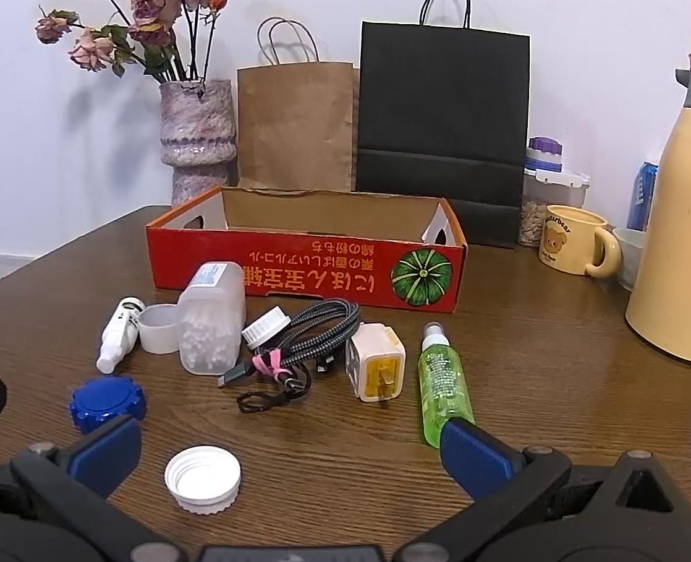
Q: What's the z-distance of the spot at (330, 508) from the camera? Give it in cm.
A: 22.5cm
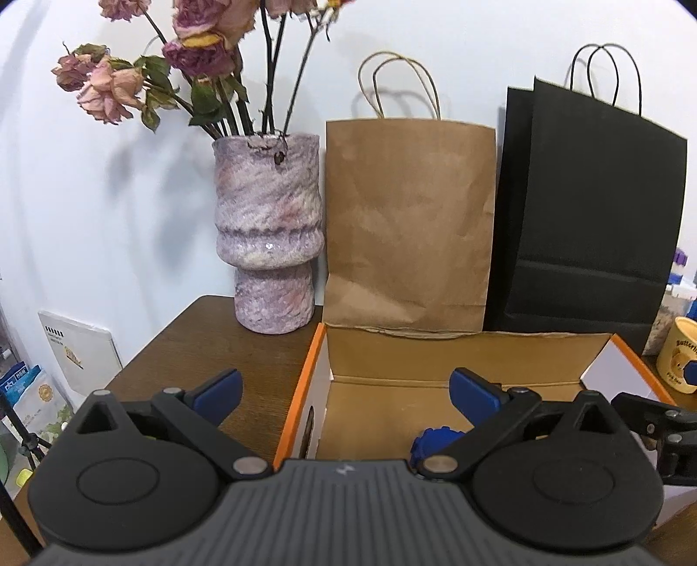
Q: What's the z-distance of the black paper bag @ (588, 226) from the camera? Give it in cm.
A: 28.2cm
